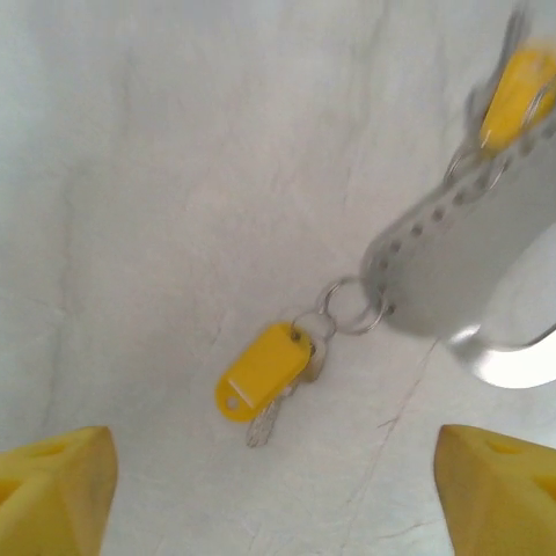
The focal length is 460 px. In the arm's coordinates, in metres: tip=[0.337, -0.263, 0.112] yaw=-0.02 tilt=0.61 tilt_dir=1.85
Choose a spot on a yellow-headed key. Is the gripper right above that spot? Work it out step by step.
Yellow-headed key: at (278, 356)
Spot straight below the gripper: (318, 394)
Offset right in the image ≈ -0.015 m
Offset up in the image ≈ 0.016 m
Image right, in the arm's axes = (cos(yaw), sin(yaw)) = (cos(-0.02), sin(-0.02)) = (1.000, -0.020)
Image up, in the arm's axes = (-sin(yaw), cos(yaw)) = (0.020, 1.000)
Move = offset right × image right + offset up × image up = -0.015 × (1.000, -0.020) + 0.016 × (0.020, 1.000) = (-0.015, 0.016) m
Target = tip + move = (0.337, -0.263) + (-0.015, 0.016) = (0.322, -0.247) m
Distance to move = √((-0.015)² + 0.016²) = 0.022 m
Lined up (within 0.02 m)? 0.022 ≥ 0.02, so no
